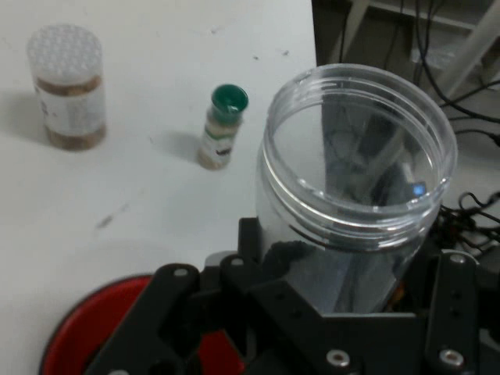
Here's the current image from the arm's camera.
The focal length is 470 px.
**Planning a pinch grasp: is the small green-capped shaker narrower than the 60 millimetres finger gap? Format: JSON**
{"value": true}

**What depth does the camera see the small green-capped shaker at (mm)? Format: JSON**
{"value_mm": 472}

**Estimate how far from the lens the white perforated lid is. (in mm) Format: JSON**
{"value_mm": 426}

